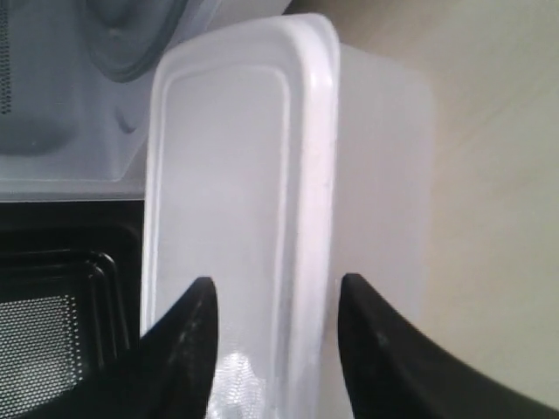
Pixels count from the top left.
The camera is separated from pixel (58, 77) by 34.6 cm.
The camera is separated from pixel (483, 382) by 6.8 cm.
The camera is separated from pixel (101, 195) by 31.3 cm.
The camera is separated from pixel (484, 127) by 14.4 cm.
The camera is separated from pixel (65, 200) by 30.2 cm.
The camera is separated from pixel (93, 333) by 28.5 cm.
